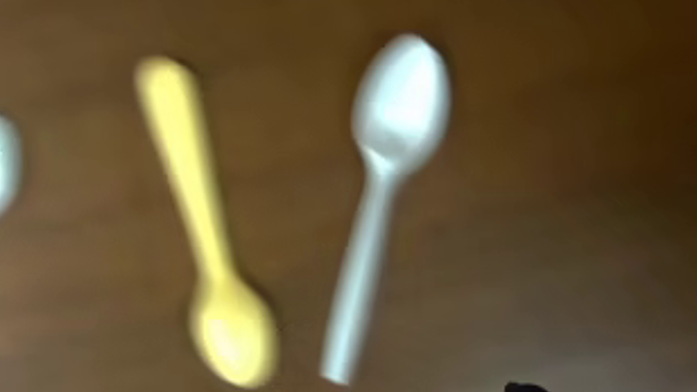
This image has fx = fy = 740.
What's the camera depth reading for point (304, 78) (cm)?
Roughly 35.9 centimeters
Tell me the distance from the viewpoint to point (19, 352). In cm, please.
Roughly 33.4 centimeters
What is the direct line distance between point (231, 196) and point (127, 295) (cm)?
Roughly 6.9 centimeters
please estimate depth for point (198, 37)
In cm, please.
Roughly 34.6 centimeters
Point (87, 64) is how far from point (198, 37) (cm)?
Roughly 5.5 centimeters
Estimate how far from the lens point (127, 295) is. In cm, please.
Roughly 34.5 centimeters
